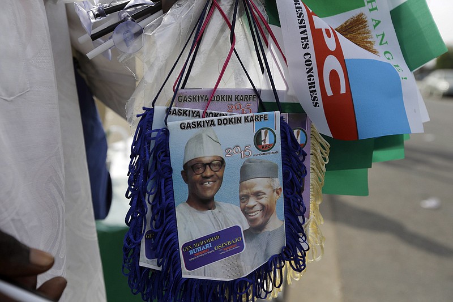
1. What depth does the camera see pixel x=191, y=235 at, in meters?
0.543m
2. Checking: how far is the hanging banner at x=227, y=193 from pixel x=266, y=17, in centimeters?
17.2cm
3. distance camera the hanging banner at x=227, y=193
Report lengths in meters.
0.547m
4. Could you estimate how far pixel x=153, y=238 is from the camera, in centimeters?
54.7cm
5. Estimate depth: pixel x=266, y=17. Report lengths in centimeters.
59.1cm
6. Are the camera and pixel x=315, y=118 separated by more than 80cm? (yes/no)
no
